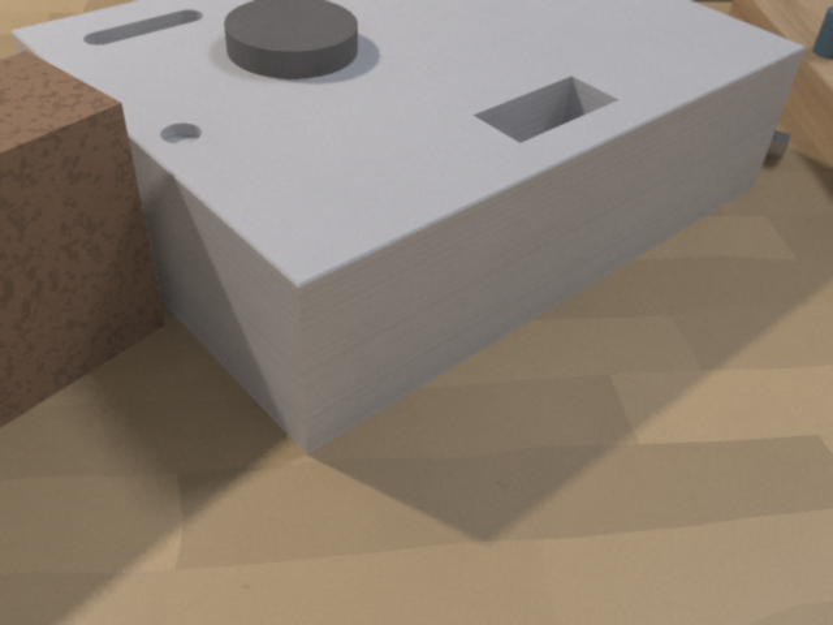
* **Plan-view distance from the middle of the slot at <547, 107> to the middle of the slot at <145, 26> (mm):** 118 millimetres
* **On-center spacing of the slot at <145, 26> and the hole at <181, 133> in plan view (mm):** 62 millimetres
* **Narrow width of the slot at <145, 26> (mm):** 9 millimetres
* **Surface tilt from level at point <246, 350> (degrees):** 90°
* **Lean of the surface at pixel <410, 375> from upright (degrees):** 0°
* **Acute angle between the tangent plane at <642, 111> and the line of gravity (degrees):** 90°
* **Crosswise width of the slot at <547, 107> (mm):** 17 millimetres
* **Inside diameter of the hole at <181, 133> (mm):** 10 millimetres
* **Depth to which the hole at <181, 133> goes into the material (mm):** 3 millimetres
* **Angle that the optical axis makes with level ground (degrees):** 42°
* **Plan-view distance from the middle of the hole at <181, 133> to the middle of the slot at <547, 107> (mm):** 93 millimetres
